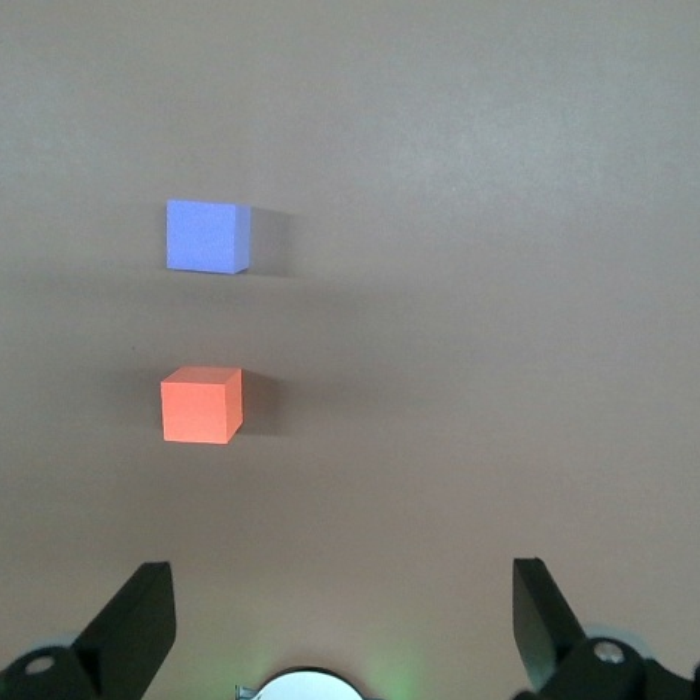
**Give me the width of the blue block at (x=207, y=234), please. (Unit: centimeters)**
My estimate is 7.2 centimeters.

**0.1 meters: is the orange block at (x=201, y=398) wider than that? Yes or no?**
No.

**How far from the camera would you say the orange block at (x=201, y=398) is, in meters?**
I'd say 0.540 meters.

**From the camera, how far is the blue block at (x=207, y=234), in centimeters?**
I'd say 50.1 centimeters.

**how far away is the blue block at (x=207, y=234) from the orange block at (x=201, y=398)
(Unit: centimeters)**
Close to 15.2 centimeters.

